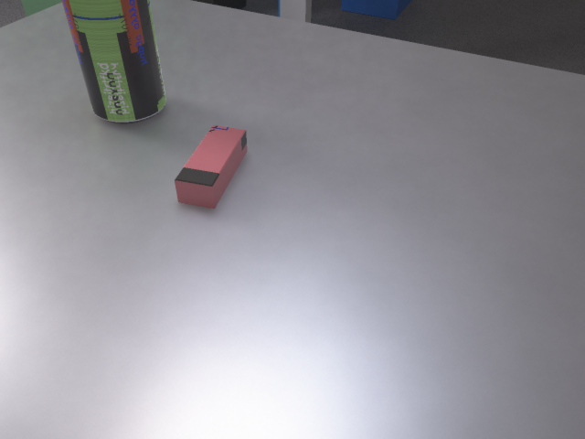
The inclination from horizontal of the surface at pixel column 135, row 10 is 90°.
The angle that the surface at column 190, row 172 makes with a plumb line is 90°.
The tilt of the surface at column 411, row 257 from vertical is 90°.
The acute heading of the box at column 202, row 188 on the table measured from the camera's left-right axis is 76°.
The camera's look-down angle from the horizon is 42°.
